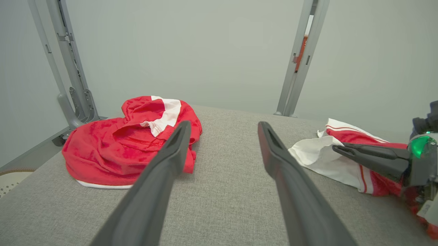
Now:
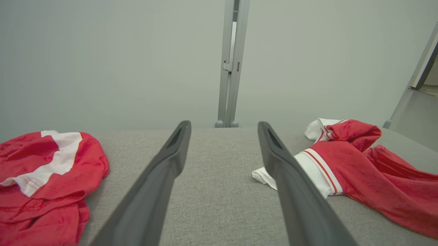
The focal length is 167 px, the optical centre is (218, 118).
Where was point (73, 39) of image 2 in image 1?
[166, 27]
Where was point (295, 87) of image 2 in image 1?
[368, 87]
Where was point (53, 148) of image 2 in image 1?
[161, 108]
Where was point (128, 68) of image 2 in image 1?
[205, 54]
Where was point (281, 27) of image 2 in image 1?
[363, 22]
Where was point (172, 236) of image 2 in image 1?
[255, 183]
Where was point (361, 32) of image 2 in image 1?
out of view
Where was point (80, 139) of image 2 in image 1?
[180, 105]
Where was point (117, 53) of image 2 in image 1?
[198, 40]
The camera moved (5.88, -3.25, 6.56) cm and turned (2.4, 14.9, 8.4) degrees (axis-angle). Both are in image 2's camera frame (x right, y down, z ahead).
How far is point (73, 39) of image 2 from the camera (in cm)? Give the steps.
Same point in image 1: (166, 27)
Lens distortion: too large to triangulate
Estimated depth ≈ 53.4 cm
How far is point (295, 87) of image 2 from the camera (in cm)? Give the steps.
Same point in image 1: (368, 87)
Lens distortion: small
Corrected for the turn = (368, 87) rotated by (-2.4, -14.9, -8.4) degrees = (298, 84)
Disparity in x = 298 - 295 = 3 px, too small to triangulate
Estimated depth ≈ 73.9 cm
